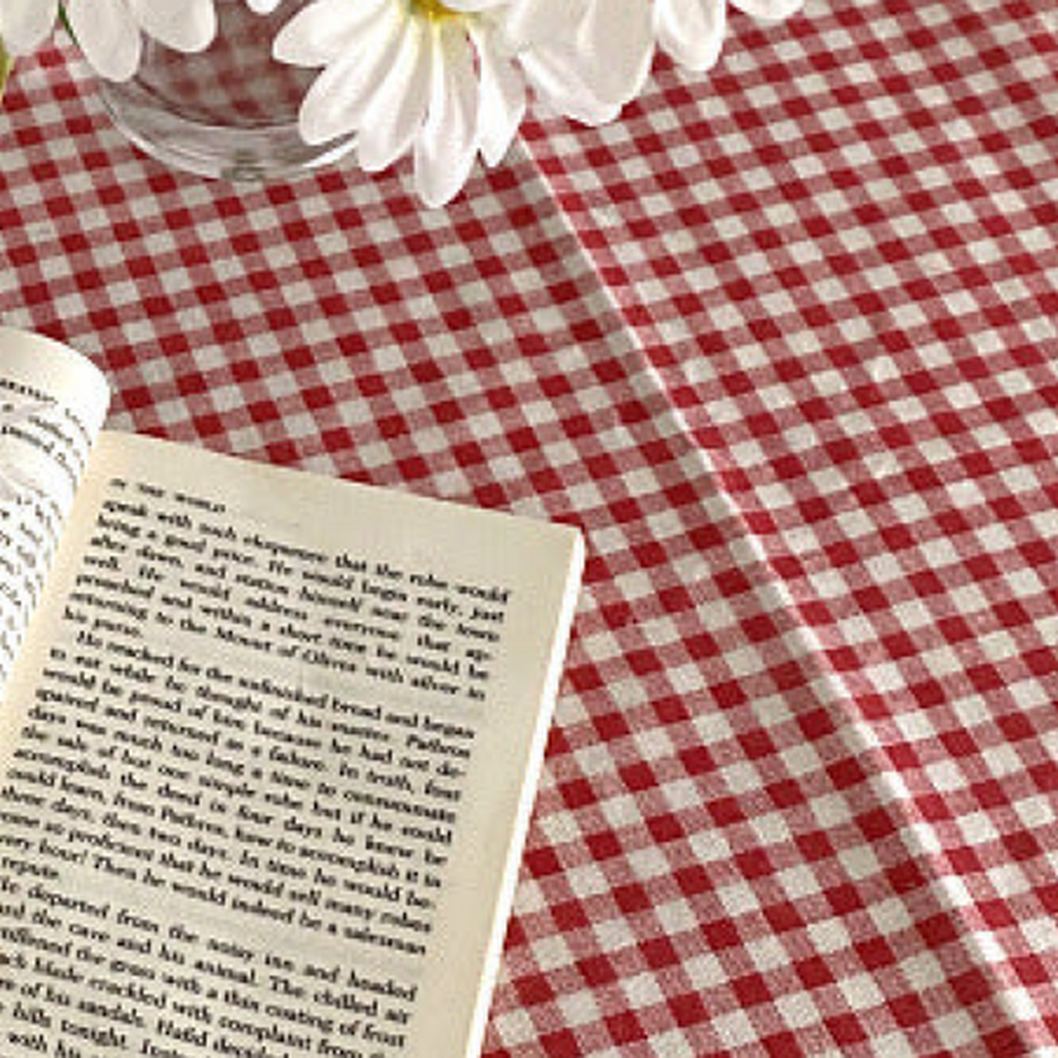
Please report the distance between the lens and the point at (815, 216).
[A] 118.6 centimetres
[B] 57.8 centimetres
[A] 118.6 centimetres
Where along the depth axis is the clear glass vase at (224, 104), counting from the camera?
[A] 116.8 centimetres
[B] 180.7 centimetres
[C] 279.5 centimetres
[A] 116.8 centimetres
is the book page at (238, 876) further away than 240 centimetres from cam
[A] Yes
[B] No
[B] No
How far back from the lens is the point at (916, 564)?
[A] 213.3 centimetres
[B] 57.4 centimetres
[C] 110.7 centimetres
[C] 110.7 centimetres
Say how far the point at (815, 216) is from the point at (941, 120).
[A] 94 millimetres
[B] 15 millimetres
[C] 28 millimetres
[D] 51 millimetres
[D] 51 millimetres
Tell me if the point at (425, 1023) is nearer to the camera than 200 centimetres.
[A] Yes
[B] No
[A] Yes
